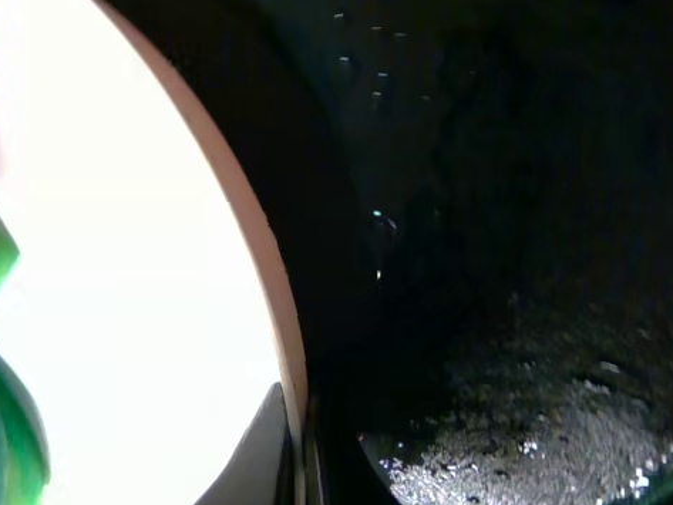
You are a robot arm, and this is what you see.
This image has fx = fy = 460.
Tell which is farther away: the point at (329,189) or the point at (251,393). the point at (251,393)
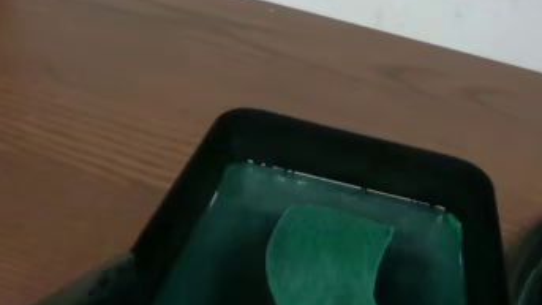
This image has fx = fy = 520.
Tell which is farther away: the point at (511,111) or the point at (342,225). the point at (511,111)
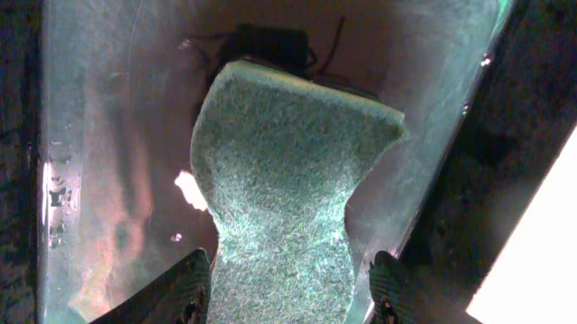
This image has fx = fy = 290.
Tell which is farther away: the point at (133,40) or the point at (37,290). the point at (37,290)
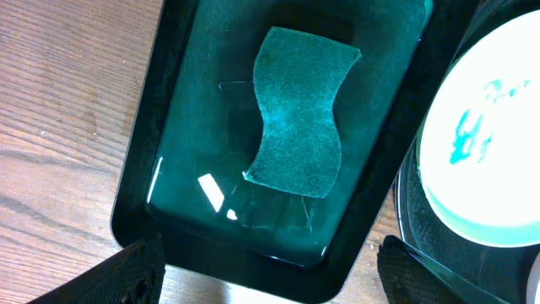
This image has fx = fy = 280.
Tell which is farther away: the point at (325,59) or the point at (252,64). the point at (252,64)
